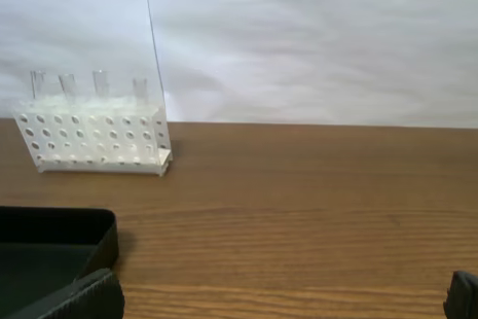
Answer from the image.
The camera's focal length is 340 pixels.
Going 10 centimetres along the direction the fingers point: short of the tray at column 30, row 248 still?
yes
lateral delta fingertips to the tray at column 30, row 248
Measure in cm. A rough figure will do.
27 centimetres left to line up with the tray at column 30, row 248.
